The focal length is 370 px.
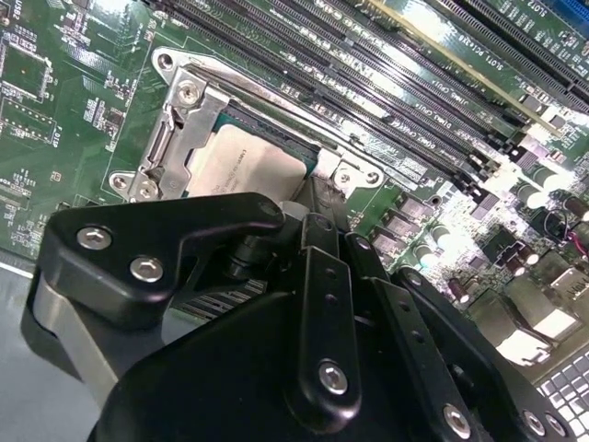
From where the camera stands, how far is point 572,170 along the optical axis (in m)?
0.16

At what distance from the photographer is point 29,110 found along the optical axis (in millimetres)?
144

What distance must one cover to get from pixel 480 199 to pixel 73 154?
17.0 cm

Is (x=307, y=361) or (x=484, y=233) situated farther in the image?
(x=484, y=233)

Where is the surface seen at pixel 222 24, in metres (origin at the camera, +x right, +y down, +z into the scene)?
(-0.025, -0.069, 0.128)

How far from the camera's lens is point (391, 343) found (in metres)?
0.09

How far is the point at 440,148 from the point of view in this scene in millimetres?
152

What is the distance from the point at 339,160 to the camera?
0.15 metres

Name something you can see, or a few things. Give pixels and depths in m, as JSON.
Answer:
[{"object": "cpu", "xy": [241, 168], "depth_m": 0.149}]

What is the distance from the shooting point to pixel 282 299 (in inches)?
3.51

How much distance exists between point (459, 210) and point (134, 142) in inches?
5.79

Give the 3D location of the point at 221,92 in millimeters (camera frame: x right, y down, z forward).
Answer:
(-27, -47, 136)

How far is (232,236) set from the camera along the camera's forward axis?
0.339 ft

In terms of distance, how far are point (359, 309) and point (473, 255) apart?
105mm

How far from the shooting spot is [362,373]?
0.259 ft

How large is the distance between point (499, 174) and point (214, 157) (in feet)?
0.37

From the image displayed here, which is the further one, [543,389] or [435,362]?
[543,389]

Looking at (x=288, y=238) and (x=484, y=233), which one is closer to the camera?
(x=288, y=238)
